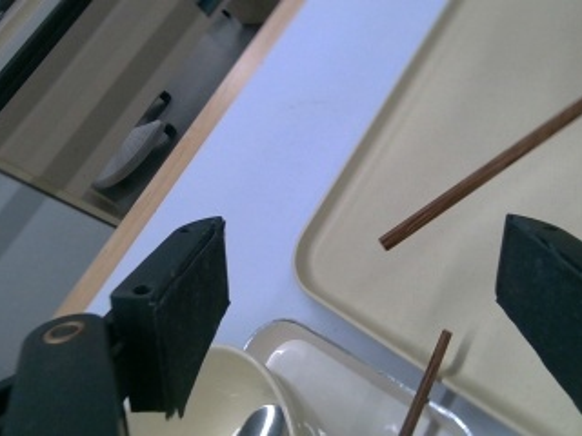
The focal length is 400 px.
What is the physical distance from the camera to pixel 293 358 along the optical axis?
0.238 meters

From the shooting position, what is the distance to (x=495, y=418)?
0.504 feet

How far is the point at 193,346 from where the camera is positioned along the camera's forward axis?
0.082m

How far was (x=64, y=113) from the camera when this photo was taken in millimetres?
1253

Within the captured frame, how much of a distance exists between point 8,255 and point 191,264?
1409mm

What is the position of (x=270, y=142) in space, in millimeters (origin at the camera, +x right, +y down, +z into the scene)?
(-18, -69, 364)

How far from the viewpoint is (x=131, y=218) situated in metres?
0.486

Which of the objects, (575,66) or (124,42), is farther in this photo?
(124,42)

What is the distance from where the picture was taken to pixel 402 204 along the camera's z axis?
0.800ft

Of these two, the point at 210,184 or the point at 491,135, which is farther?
the point at 210,184

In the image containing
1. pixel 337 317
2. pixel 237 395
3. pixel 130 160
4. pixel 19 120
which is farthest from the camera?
pixel 130 160

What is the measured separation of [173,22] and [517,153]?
145.6 cm

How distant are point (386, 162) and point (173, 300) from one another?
220 millimetres

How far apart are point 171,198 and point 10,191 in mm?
1031

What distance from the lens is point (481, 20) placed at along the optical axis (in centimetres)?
27.9

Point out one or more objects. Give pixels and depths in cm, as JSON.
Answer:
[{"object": "white dish", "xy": [337, 382], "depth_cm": 21.4}]

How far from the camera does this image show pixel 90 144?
1.330m

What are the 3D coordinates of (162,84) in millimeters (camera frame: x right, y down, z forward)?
(-444, -468, 1417)
